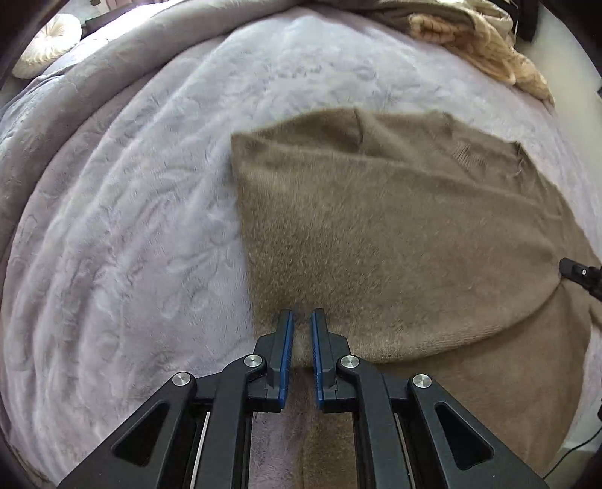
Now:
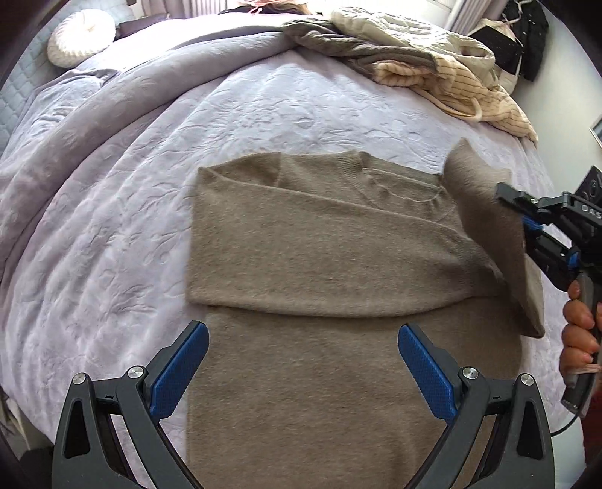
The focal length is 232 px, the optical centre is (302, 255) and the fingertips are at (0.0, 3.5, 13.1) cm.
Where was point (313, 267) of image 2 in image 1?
[450, 276]
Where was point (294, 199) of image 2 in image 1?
[400, 175]
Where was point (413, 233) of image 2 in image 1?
[517, 214]
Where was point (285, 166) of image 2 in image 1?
[369, 127]
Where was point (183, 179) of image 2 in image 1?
[205, 157]
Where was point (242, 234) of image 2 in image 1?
[342, 239]
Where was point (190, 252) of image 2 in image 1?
[251, 285]
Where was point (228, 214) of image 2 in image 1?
[308, 205]
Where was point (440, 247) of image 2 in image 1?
[536, 229]
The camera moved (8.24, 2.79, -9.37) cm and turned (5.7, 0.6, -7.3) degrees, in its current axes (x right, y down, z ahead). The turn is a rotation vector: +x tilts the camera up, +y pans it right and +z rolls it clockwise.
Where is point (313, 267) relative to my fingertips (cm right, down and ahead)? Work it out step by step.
Same point in image 1: (450, 276)
Lens distortion: too large to triangulate
Estimated depth ≈ 22.3 cm
Right of the camera = (x - centre x) · depth / focal length = (313 - 302) · 22.3 / 232 = 1.1 cm
Down from the camera = (y - centre y) · depth / focal length = (267 - 255) · 22.3 / 232 = 1.2 cm
Offset = (right, down, depth) - fingertips = (1.1, 1.2, 22.3) - (0.0, 3.5, 13.1) = (1.1, -2.3, 9.2) cm
Would the fingertips close on that exact spot? no
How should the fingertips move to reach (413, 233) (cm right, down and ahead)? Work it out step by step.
Same point in image 1: (517, 214)
Lens distortion: too large to triangulate
Estimated depth ≈ 25.0 cm
Right of the camera ≈ 13.1 cm
Down from the camera ≈ -2.7 cm
Offset = (right, down, depth) - fingertips = (13.1, -2.7, 25.0) - (0.0, 3.5, 13.1) = (13.1, -6.2, 11.9) cm
Would the fingertips close on that exact spot? no
